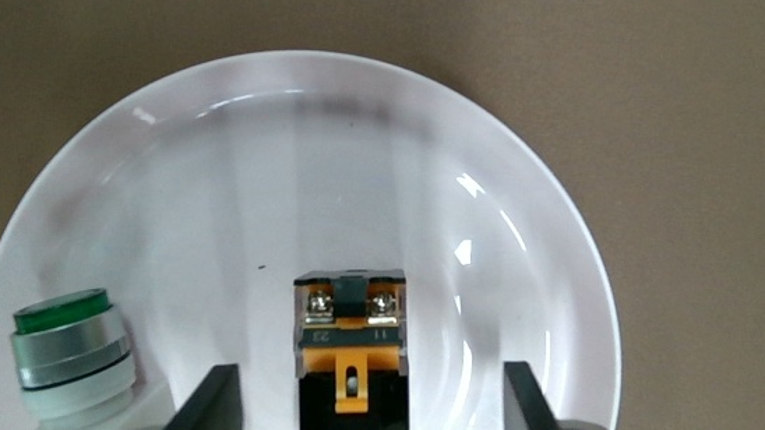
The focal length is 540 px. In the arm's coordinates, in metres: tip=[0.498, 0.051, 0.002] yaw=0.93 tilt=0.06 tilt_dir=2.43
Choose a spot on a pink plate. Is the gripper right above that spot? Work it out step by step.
Pink plate: at (514, 267)
Going straight down, the gripper lands at: (371, 380)
Gap right in the image ≈ 0.043 m
Gap up in the image ≈ 0.034 m
Image right, in the arm's axes = (cos(yaw), sin(yaw)) = (cos(0.93), sin(0.93)) = (0.598, 0.802)
Image up, in the arm's axes = (-sin(yaw), cos(yaw)) = (-0.802, 0.598)
Move = gap right * image right + gap up * image up = 0.043 * (0.598, 0.802) + 0.034 * (-0.802, 0.598) = (-0.002, 0.055) m
New position = tip + move = (0.498, 0.051) + (-0.002, 0.055) = (0.496, 0.106) m
Length of the move = sqrt((-0.002)^2 + 0.055^2) = 0.055 m
Lined up (within 0.02 m)? 0.055 >= 0.02, so no
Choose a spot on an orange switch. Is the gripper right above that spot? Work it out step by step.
Orange switch: at (352, 365)
Going straight down, the gripper lands at: (371, 380)
Gap right in the image ≈ -0.003 m
Gap up in the image ≈ 0.016 m
Image right, in the arm's axes = (cos(yaw), sin(yaw)) = (cos(0.93), sin(0.93)) = (0.598, 0.802)
Image up, in the arm's axes = (-sin(yaw), cos(yaw)) = (-0.802, 0.598)
Move = gap right * image right + gap up * image up = -0.003 * (0.598, 0.802) + 0.016 * (-0.802, 0.598) = (-0.015, 0.007) m
New position = tip + move = (0.498, 0.051) + (-0.015, 0.007) = (0.483, 0.058) m
Length of the move = sqrt((-0.015)^2 + 0.007^2) = 0.017 m
Lined up (within 0.02 m)? 0.017 < 0.02, so yes
